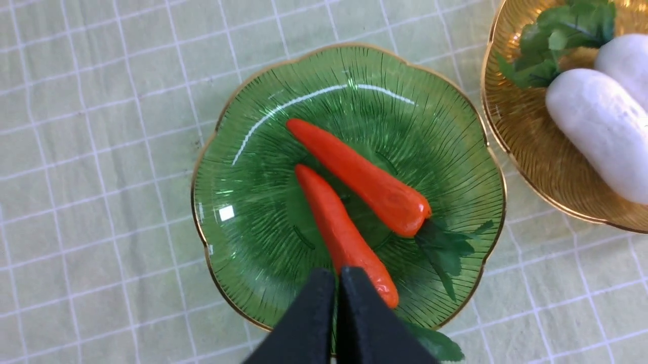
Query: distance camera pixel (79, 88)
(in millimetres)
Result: 423 mm.
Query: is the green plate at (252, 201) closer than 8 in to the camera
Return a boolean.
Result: False
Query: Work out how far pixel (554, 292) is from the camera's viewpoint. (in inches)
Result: 15 in.
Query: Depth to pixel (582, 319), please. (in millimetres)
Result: 381 mm.
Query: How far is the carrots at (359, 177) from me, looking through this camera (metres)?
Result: 0.37 m.
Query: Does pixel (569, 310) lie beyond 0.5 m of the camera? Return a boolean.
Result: False
